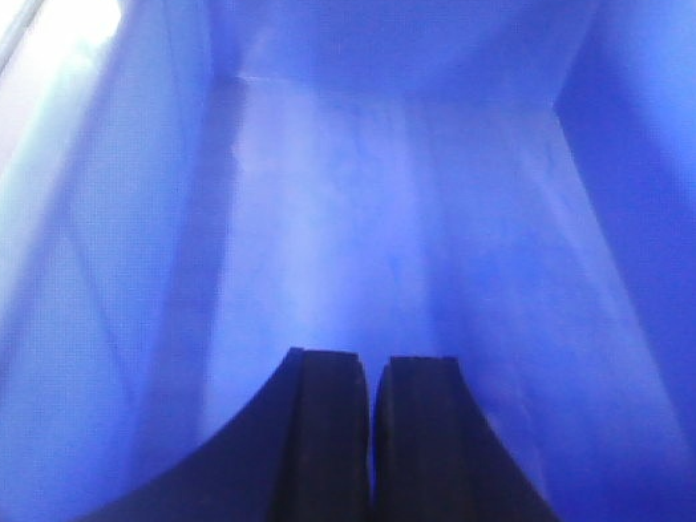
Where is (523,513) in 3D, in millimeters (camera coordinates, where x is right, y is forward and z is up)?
(20, 76, -29)

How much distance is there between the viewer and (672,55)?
415 mm

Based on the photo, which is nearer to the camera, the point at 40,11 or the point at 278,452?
the point at 278,452

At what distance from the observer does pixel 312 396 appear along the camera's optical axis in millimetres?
98

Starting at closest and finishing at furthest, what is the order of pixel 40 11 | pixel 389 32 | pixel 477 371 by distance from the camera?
pixel 477 371
pixel 40 11
pixel 389 32

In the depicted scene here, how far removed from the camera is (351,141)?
1.720 ft

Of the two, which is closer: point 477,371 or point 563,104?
point 477,371

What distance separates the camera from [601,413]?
0.39 m

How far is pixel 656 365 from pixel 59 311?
1.143 feet

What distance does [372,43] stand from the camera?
0.53 m

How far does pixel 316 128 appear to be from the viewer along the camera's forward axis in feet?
1.73

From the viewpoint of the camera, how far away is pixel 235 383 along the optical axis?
0.37m

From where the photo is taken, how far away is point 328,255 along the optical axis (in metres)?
0.44

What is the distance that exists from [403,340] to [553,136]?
26.5cm

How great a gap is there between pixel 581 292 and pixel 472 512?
15.73 inches

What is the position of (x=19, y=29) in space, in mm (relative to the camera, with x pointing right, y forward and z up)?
(-220, 445, 155)

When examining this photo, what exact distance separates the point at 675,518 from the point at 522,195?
24.6 cm

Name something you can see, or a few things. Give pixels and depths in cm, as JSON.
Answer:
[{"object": "blue bin", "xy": [67, 356], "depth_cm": 24.9}]
